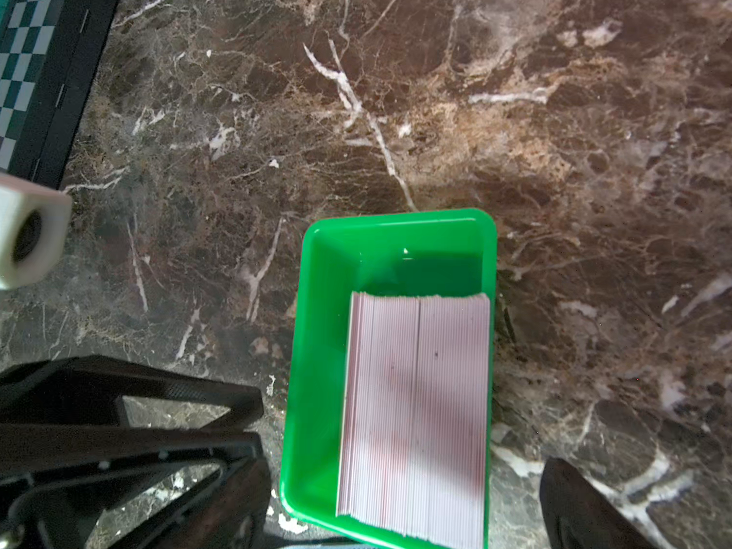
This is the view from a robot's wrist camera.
1. I want to know how far point (x=645, y=193) is from point (x=436, y=522). (in centimetres)
16.2 cm
2. Guess how far point (x=645, y=193) is from the lens. (in centimetres)
14.0 cm
3. Taking depth into account, what's the distance between point (x=717, y=42) and point (x=673, y=206) (centimetres)?
7.4 cm
